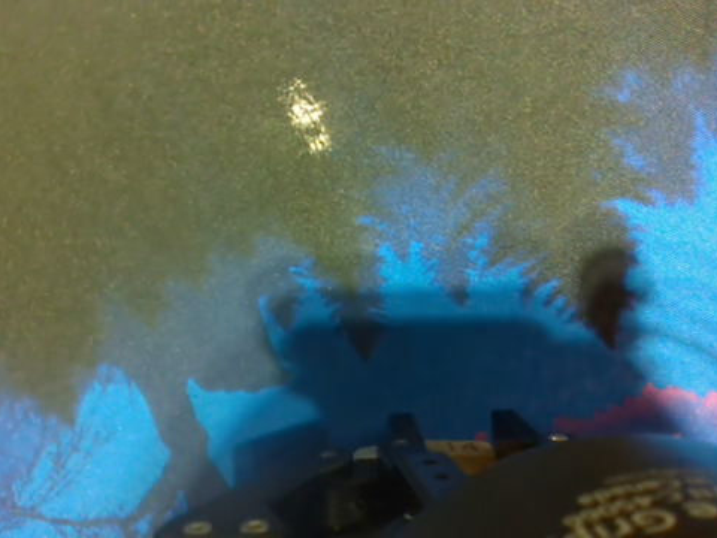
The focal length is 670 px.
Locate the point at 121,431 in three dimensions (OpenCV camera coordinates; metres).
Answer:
(-0.084, 0.057, 0.238)

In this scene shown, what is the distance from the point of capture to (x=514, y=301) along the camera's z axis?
0.812ft

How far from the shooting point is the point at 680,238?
0.822 feet

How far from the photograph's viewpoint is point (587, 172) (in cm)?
24.6

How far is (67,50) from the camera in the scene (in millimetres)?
226

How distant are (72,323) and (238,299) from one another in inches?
2.28

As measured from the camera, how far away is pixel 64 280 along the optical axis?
232 mm

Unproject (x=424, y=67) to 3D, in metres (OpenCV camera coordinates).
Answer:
(0.023, -0.070, 0.238)

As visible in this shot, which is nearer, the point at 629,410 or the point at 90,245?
the point at 90,245

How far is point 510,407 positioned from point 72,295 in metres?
0.162

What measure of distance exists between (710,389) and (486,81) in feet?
0.465

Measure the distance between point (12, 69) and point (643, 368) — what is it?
0.806 ft

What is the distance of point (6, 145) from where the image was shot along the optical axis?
0.226 m

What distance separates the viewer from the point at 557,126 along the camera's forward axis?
244 mm

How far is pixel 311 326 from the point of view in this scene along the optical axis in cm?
24.1

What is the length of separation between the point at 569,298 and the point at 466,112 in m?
0.077

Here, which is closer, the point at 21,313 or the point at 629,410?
the point at 21,313

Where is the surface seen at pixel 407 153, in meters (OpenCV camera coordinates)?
(0.017, -0.041, 0.239)

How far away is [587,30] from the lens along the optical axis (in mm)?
241

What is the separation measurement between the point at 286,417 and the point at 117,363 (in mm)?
62
